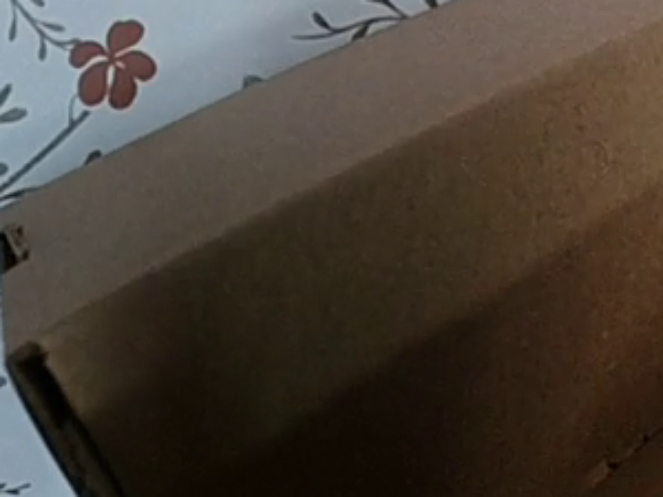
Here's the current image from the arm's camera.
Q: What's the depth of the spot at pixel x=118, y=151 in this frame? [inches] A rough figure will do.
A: 6 inches
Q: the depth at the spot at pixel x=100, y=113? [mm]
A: 153 millimetres
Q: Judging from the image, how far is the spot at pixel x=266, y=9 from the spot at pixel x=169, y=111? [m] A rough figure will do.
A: 0.03 metres
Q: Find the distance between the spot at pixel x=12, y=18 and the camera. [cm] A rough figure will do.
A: 14 centimetres
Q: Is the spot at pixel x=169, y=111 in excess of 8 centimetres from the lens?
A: yes
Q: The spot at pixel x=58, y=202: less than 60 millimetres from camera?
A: no
